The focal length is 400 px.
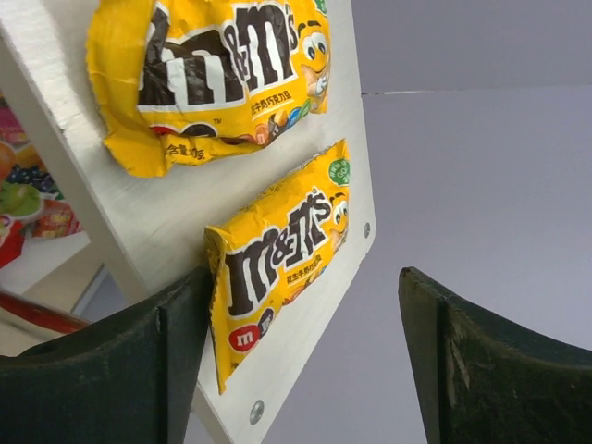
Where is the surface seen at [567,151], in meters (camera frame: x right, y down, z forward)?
(0.300, -0.078, 0.432)

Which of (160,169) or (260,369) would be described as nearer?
(160,169)

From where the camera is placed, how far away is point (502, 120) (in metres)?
0.485

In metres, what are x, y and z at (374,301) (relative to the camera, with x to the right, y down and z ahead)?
(0.078, 0.079, 0.398)

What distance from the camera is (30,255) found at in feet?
1.158

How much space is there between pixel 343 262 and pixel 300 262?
0.113 metres

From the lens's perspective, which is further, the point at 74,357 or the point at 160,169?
the point at 160,169

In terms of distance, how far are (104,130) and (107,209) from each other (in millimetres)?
22

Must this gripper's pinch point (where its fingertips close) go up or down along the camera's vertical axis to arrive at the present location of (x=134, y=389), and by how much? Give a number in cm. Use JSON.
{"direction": "down", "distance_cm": 1.7}

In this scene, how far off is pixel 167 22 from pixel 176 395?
9.8cm

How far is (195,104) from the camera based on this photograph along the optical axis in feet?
0.367

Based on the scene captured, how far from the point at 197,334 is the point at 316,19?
12.7 centimetres

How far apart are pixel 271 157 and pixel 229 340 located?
8.4 cm

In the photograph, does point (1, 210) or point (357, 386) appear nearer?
point (1, 210)

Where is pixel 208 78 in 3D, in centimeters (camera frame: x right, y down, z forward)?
(-2.4, -4.0, 11.2)

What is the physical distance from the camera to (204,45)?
0.368 ft

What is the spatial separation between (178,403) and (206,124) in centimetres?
7.9

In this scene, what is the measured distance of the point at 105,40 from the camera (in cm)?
9.9

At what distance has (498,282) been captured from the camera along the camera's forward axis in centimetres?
36.5

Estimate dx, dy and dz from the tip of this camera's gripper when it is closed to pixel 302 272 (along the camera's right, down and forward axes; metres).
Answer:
(0.000, 0.004, 0.025)

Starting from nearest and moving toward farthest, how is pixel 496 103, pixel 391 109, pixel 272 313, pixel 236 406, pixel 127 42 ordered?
1. pixel 127 42
2. pixel 272 313
3. pixel 236 406
4. pixel 496 103
5. pixel 391 109

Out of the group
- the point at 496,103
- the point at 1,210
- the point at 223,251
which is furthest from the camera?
the point at 496,103

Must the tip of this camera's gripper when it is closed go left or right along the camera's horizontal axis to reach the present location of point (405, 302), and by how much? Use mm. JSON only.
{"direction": "right", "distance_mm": 34}

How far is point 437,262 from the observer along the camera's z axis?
39.8cm

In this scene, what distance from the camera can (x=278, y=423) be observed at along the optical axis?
35.9cm

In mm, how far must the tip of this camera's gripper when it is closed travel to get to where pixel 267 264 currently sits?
14

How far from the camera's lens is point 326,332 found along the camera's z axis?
1.298 feet
